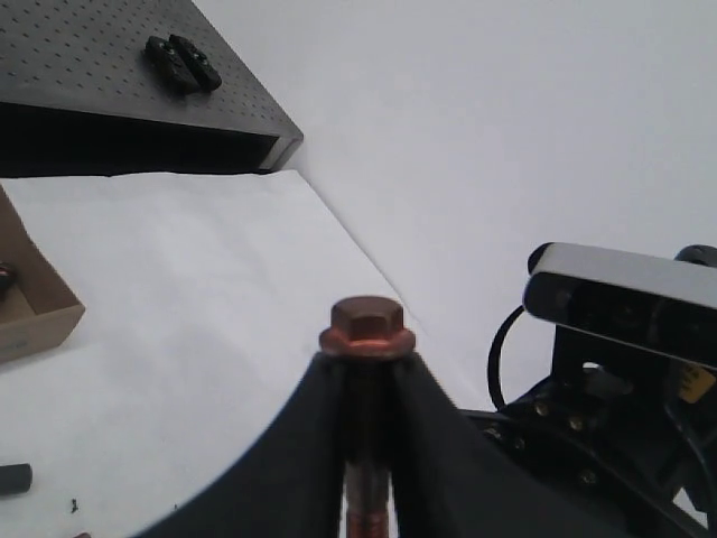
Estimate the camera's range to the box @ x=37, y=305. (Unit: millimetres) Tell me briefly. The box @ x=37, y=305 is at a depth of 439 millimetres.
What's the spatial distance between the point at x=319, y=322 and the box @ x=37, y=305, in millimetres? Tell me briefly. The real-world distance between the point at x=319, y=322 and the box @ x=37, y=305 is approximately 327 millimetres.
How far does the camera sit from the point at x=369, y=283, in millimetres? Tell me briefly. Measured from the camera, the point at x=369, y=283 is 843 millimetres away.
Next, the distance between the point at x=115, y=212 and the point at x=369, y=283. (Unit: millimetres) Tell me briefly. The straight-line distance between the point at x=115, y=212 and the point at x=369, y=283 is 385 millimetres.
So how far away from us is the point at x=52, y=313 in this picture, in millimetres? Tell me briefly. From the lens, the point at x=52, y=313 is about 396 millimetres away.
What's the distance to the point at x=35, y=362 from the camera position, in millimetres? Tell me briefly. The camera sees the point at x=35, y=362 at a depth of 419 millimetres.
